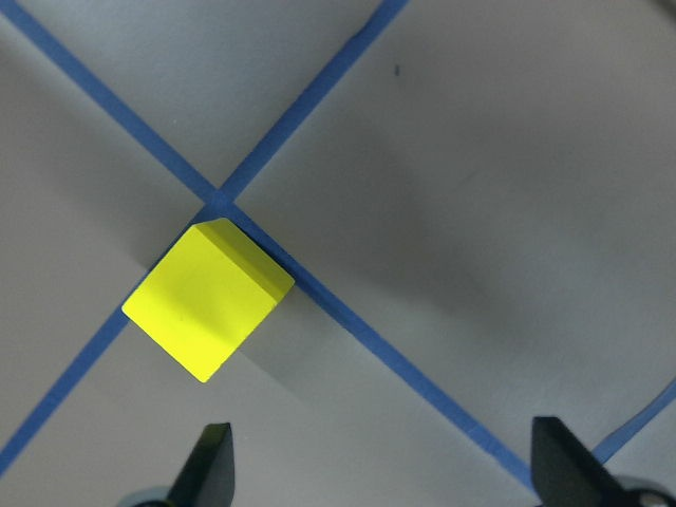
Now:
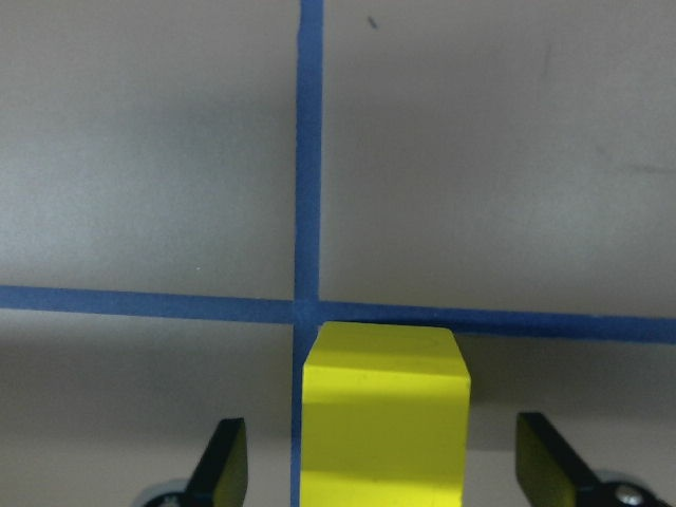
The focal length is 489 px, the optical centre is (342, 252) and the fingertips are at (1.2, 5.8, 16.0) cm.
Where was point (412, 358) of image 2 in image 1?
[256, 271]
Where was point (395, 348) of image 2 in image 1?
[252, 260]
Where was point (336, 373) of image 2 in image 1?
[208, 243]
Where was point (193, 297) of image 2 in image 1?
[157, 136]
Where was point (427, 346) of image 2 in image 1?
[271, 275]
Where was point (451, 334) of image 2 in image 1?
[293, 282]
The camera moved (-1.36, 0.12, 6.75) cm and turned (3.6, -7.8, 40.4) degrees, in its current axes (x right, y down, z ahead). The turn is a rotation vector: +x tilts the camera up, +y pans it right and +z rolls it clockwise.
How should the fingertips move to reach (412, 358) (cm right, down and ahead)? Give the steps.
Same point in image 1: (256, 271)
Lens distortion: small
With the camera's turn undone = (256, 271) rotated by (-3.6, 7.8, -40.4) degrees = (361, 328)
Shift in x = 361 − 412 = -51 px
Pixels from centre = 361 − 342 = 19 px
Depth = (focal length × move right − pixels from centre × move ahead) / shift = (489 × (-1.36) − 19 × 6.75) / (-51) = (-665.04 − 128.25) / (-51) = -793.29 / (-51) = 15.6 cm
Right of the camera = (x − centre x) × depth / focal length = (412 − 342) × 15.6 / 489 = 2.2 cm
Down from the camera = (y − centre y) × depth / focal length = (358 − 252) × 15.6 / 489 = 3.4 cm
Offset = (right, down, depth) − fingertips = (2.2, 3.4, 15.6) − (1.2, 5.8, 16.0) = (1.0, -2.4, -0.4) cm
Between the fingers? no
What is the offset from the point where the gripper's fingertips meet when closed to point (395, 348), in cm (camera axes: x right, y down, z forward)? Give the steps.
Same point in image 1: (252, 260)
Lens distortion: small
With the camera's turn undone = (252, 260) rotated by (-3.6, 7.8, -40.4) degrees = (351, 322)
Shift in x = 351 − 395 = -44 px
Pixels from centre = 351 − 342 = 9 px
Depth = (focal length × move right − pixels from centre × move ahead) / shift = (489 × (-1.36) − 9 × 6.75) / (-44) = (-665.04 − 60.75) / (-44) = -725.79 / (-44) = 16.5 cm
Right of the camera = (x − centre x) × depth / focal length = (395 − 342) × 16.5 / 489 = 1.8 cm
Down from the camera = (y − centre y) × depth / focal length = (348 − 252) × 16.5 / 489 = 3.2 cm
Offset = (right, down, depth) − fingertips = (1.8, 3.2, 16.5) − (1.2, 5.8, 16.0) = (0.6, -2.6, 0.5) cm
Between the fingers? no
